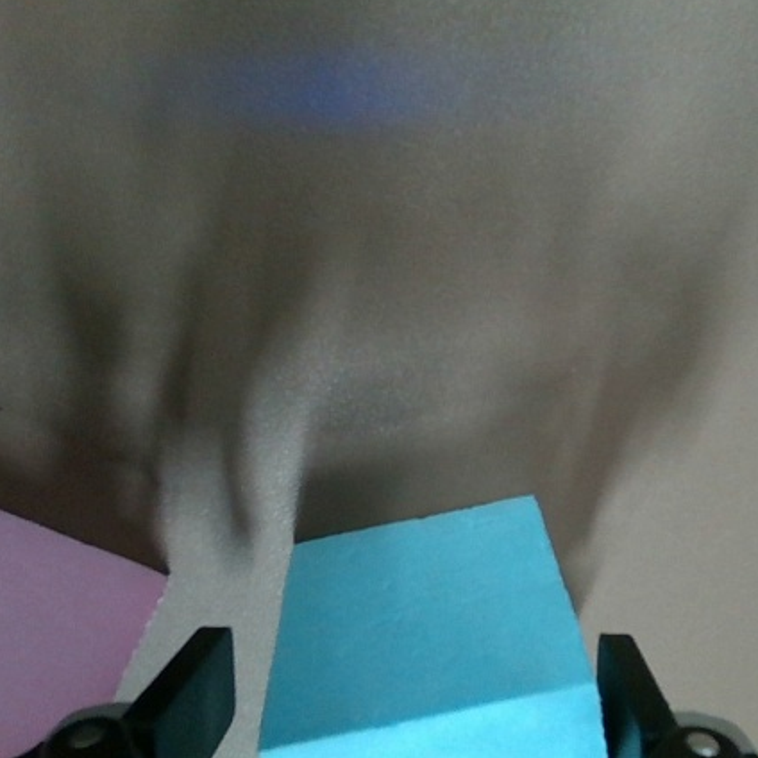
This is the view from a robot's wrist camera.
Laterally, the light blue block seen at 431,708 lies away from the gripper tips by 6 millimeters right.
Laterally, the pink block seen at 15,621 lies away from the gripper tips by 81 millimeters left.
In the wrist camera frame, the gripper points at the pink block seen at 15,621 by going up.
